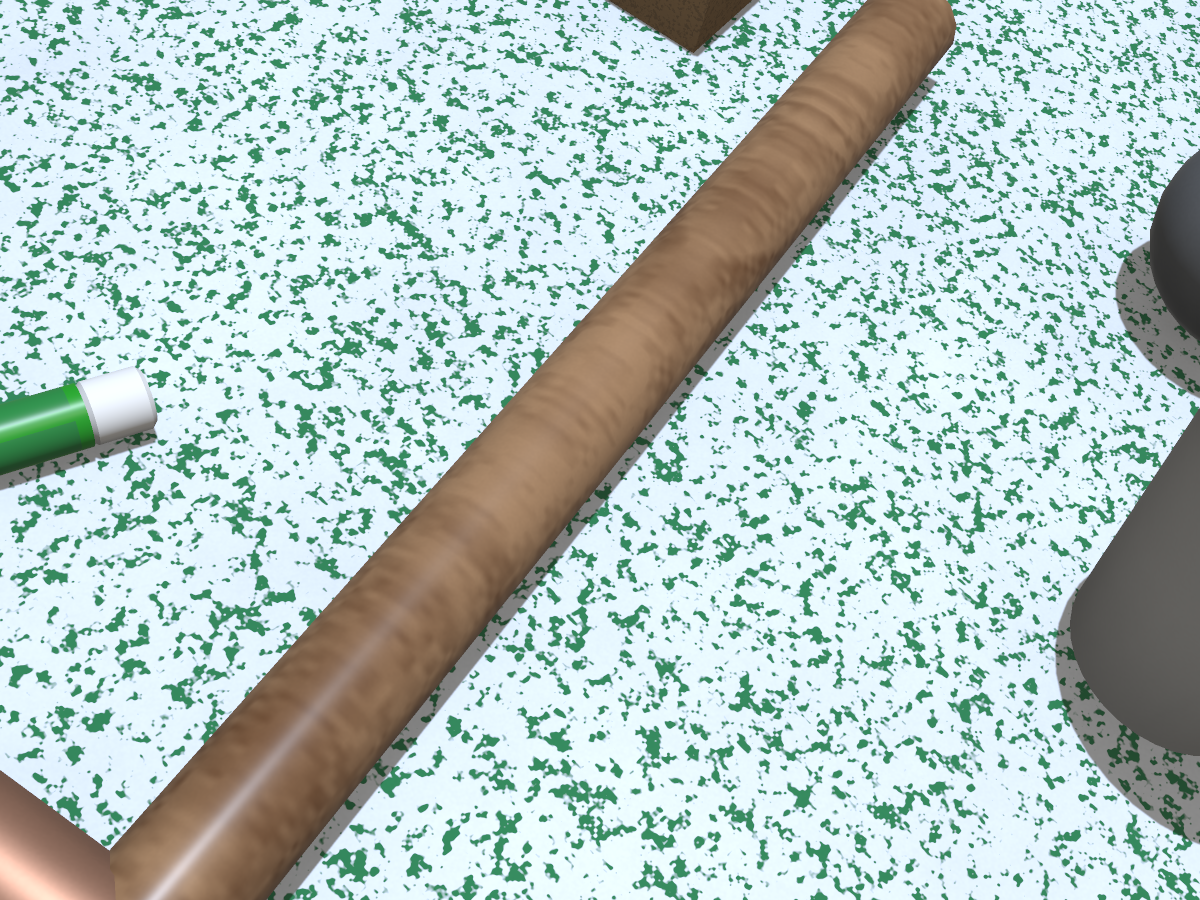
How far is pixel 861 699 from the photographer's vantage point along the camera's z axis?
1.024 ft

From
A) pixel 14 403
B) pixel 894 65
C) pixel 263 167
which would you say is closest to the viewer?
pixel 14 403

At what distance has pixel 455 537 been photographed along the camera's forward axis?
286mm

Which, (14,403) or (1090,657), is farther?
(1090,657)

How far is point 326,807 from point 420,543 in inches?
1.97

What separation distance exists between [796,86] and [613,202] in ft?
0.172

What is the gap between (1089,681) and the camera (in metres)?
0.323

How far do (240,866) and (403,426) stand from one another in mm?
108

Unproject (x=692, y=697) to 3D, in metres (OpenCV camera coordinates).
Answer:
(0.018, 0.048, 0.305)

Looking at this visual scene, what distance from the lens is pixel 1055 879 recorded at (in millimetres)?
298

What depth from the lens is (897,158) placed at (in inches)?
15.83

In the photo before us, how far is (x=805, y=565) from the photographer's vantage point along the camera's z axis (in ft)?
1.074

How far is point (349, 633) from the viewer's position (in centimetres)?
27.1

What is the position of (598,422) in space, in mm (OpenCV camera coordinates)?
(0, -5, 309)

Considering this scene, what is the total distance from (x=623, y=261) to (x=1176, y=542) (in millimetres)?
141

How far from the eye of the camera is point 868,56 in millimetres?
383

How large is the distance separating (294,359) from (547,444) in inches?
2.57

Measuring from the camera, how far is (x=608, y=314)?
0.324m

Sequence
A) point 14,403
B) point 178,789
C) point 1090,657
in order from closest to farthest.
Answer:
point 178,789 → point 14,403 → point 1090,657

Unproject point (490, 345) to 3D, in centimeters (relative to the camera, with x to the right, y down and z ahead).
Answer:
(-2.4, -2.3, 34.4)

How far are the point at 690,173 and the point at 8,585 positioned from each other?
18.6 cm

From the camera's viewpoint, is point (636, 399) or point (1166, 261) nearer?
point (636, 399)
